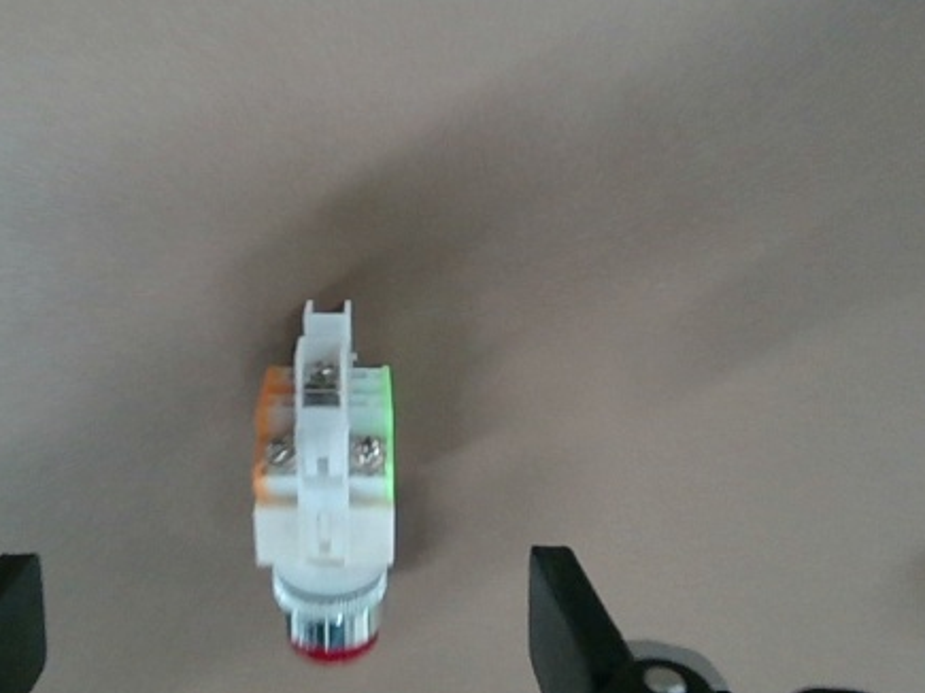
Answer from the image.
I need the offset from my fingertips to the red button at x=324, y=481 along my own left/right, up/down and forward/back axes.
right 0.3 in, up 0.6 in and forward 0.3 in
